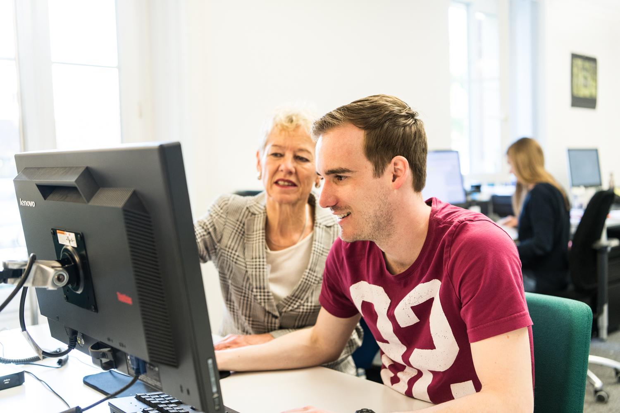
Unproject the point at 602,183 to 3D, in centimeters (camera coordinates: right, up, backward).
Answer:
(331, 26, -558)

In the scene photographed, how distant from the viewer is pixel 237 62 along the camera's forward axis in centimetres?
284

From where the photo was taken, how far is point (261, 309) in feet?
4.95

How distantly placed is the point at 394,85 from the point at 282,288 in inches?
101

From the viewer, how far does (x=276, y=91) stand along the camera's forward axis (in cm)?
302

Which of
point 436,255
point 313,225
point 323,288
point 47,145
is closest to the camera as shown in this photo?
point 436,255

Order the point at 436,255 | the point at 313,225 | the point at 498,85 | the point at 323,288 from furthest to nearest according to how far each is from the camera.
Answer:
the point at 498,85
the point at 313,225
the point at 323,288
the point at 436,255

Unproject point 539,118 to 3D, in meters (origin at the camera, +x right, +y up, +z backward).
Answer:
(2.45, 0.94, -5.28)

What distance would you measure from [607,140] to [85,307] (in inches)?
260

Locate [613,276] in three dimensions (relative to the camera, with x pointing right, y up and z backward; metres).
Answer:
(2.05, -0.47, -3.35)

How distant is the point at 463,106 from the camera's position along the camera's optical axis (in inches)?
187

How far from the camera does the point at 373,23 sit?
356 cm

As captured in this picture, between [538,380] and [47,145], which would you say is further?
[47,145]

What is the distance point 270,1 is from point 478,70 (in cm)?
251

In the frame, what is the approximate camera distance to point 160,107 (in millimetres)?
2752

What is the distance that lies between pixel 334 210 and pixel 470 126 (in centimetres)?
406

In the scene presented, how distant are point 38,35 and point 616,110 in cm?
629

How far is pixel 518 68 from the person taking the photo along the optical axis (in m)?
5.40

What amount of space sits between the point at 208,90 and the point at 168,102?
230 millimetres

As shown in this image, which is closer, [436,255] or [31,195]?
[31,195]

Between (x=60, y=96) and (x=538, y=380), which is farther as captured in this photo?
(x=60, y=96)

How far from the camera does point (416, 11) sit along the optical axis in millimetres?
3850

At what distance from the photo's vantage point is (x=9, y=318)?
87.9 inches
